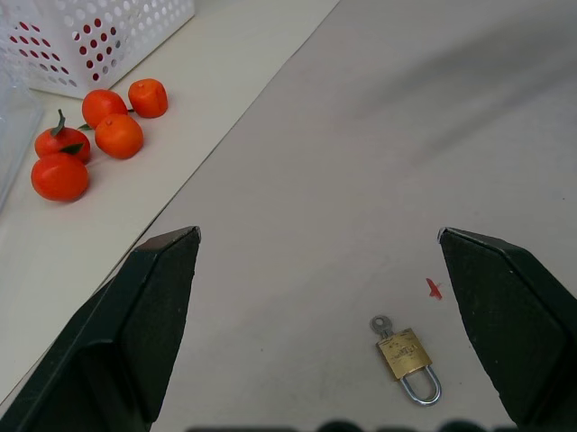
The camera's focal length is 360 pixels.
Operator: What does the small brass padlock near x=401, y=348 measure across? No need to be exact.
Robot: 22 mm
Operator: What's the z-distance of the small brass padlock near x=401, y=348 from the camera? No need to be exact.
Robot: 199 mm
